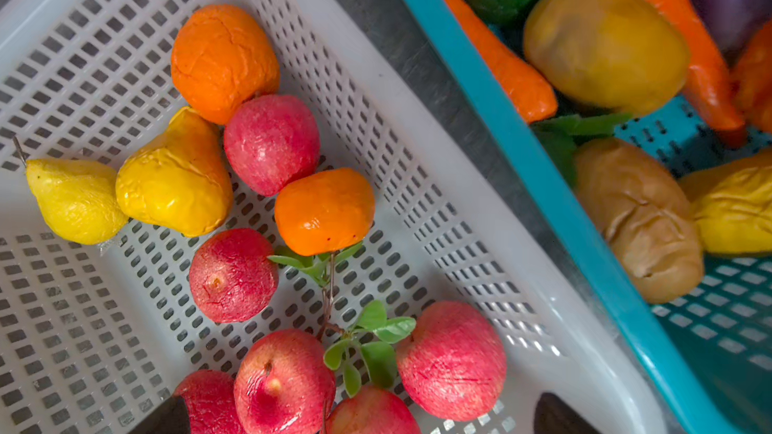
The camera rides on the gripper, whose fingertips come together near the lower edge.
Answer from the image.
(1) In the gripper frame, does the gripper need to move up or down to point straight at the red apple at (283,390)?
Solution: Go down.
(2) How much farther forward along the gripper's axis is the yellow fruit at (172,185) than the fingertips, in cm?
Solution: The yellow fruit at (172,185): 13.3 centimetres.
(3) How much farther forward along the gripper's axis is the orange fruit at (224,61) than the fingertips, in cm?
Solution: The orange fruit at (224,61): 16.2 centimetres.
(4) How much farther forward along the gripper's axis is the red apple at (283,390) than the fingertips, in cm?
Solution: The red apple at (283,390): 7.5 centimetres.
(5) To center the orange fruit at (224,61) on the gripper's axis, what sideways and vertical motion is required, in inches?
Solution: You'd move 2.9 inches left and 2.8 inches up.
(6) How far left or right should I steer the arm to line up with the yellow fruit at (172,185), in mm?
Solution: Probably 106 millimetres left.
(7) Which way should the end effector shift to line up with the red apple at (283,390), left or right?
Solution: Should be left.
